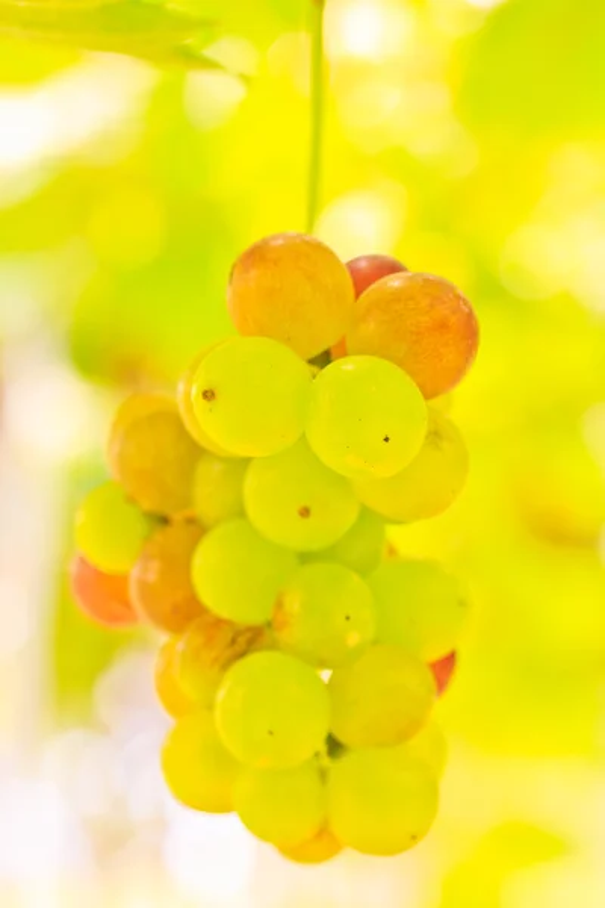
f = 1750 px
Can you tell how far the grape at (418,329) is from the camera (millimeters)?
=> 314
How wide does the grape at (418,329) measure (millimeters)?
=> 23
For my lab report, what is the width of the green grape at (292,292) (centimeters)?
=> 2.3
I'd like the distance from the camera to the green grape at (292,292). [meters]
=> 0.315
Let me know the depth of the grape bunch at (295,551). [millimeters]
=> 341
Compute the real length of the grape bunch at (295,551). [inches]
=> 4.6
